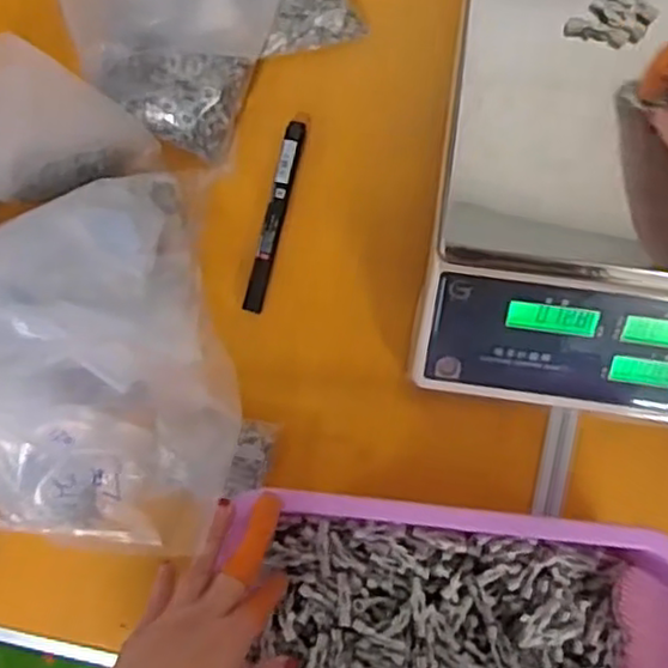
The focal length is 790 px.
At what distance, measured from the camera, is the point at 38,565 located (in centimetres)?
59.9

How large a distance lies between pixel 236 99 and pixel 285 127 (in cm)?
4.1

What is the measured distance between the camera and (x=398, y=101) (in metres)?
0.574

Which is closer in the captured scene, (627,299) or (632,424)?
(627,299)

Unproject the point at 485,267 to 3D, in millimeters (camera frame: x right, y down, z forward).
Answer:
(93, -42, 493)

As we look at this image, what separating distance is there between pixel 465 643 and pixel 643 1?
0.420m

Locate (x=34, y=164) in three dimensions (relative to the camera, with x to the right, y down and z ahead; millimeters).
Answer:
(-207, -118, 536)

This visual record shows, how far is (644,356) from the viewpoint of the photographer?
1.726ft

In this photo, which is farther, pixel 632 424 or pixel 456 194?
pixel 632 424

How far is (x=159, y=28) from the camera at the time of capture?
0.530 m

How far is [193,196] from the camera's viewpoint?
0.576 m

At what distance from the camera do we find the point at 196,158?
0.572m

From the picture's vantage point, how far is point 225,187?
587 mm

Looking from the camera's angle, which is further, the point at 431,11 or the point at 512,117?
the point at 431,11

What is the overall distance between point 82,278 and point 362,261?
20.7 centimetres

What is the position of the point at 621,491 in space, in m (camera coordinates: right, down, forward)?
(0.209, 0.112, 0.595)

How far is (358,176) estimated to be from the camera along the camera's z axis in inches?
23.24

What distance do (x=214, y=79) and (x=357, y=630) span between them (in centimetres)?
38.3

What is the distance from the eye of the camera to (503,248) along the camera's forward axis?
19.09 inches

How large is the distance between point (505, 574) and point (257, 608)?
0.172 m

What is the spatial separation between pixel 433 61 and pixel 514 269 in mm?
177
